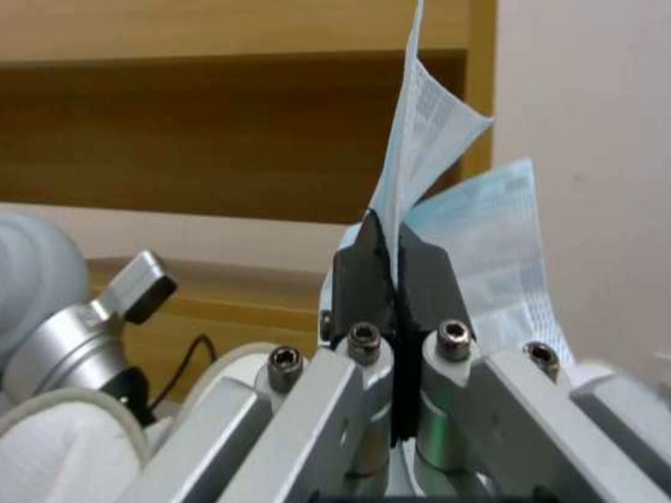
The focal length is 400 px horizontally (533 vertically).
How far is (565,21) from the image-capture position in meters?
0.885

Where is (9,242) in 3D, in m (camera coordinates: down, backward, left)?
(-0.005, -0.277, 0.226)

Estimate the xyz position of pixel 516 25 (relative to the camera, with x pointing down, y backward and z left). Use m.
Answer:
(-0.407, -0.915, -0.434)

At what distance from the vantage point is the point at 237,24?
0.393 m

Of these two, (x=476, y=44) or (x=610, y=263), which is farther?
(x=610, y=263)

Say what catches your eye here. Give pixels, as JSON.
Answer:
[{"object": "pinched mask", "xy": [452, 151]}, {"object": "slipper", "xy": [39, 467]}]

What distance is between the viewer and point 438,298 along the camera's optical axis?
0.357 feet

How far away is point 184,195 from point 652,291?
104.1 cm

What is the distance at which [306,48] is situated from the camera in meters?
0.376

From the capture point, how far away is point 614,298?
88.6 centimetres

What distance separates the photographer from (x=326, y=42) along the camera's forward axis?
14.73 inches

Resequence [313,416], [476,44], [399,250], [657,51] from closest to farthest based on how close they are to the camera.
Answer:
[313,416] < [399,250] < [476,44] < [657,51]

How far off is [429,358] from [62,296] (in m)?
0.303

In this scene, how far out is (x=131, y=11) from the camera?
16.53 inches

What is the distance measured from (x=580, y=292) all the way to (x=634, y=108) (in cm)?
33.5

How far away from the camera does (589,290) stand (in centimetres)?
90.0

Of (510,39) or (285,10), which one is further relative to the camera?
(510,39)

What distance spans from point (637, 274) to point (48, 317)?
1068 mm
